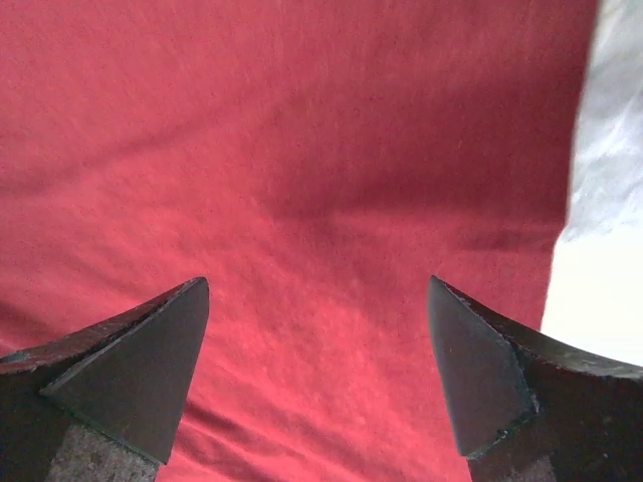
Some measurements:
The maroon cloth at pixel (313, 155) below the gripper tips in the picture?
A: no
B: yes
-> A
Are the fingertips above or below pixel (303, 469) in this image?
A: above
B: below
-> A
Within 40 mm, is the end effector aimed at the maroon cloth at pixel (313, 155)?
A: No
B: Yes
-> B
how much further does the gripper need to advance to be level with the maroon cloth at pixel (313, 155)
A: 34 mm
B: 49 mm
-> B
